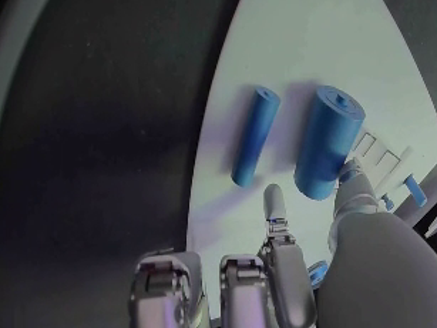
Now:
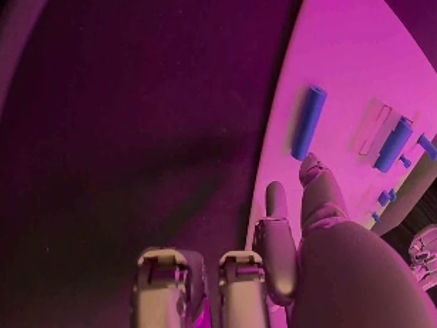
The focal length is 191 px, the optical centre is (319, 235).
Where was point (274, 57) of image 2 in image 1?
[209, 42]
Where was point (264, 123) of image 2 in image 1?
[196, 129]
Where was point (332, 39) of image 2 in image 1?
[296, 28]
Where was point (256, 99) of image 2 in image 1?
[185, 96]
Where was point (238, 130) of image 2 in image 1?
[162, 134]
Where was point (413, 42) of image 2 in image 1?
[411, 62]
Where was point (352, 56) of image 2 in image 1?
[325, 58]
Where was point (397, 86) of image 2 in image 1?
[386, 112]
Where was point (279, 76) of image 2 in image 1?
[216, 68]
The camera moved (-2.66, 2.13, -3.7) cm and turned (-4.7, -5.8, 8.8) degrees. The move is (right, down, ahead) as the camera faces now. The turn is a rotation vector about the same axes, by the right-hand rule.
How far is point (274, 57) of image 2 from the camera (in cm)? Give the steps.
Same point in image 1: (209, 42)
Lens distortion: too large to triangulate
Depth ≈ 9.9 cm
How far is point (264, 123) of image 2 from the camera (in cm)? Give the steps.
Same point in image 1: (196, 129)
Lens distortion: too large to triangulate
Depth ≈ 12.9 cm
